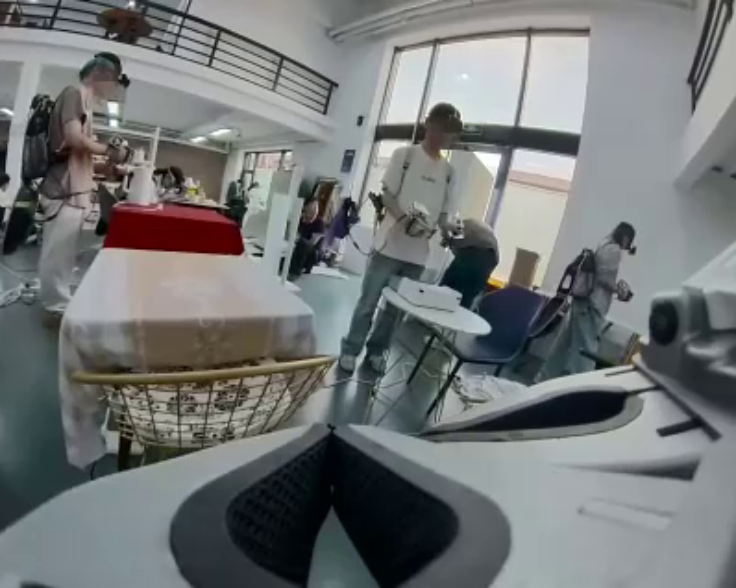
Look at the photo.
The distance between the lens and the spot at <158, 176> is 7.0 feet.
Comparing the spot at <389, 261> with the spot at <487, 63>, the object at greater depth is the spot at <487, 63>.
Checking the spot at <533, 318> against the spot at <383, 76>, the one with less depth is the spot at <533, 318>.
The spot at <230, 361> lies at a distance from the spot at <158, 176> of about 8.6 feet.
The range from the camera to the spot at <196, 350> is 1.9 feet.
